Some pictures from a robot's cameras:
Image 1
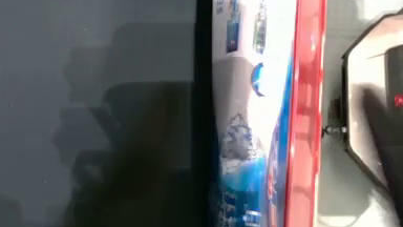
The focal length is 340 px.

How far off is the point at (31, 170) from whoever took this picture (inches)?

6.1

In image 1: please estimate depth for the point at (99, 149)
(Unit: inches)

6.0

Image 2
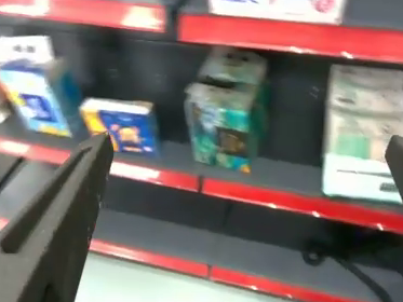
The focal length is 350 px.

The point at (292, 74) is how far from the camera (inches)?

33.4

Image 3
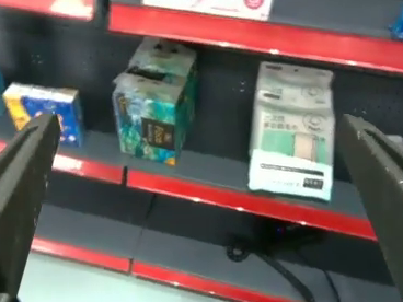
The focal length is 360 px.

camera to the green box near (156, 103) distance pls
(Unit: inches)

27.2

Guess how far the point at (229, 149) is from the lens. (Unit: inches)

34.2

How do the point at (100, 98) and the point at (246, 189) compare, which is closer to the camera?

point at (246, 189)

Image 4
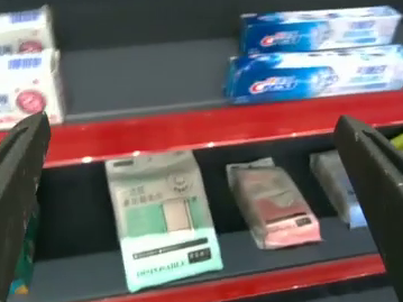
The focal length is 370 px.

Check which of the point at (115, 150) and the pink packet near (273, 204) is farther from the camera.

pink packet near (273, 204)

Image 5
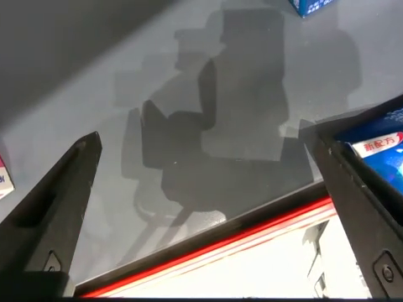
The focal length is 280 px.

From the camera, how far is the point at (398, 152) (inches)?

5.0

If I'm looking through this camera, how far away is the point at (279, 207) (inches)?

6.2

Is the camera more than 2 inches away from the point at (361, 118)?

yes

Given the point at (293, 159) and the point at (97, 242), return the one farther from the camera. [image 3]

point at (97, 242)

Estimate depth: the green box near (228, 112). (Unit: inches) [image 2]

27.5

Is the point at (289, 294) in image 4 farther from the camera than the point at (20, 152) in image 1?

yes

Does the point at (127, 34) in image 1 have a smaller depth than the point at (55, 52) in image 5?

yes

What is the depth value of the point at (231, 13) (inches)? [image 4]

21.4

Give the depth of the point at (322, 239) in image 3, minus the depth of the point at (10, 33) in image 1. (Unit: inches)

38.2

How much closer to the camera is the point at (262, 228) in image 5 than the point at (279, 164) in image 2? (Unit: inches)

26.1

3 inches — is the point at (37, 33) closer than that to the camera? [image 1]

no

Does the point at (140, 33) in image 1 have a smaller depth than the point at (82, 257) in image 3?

yes

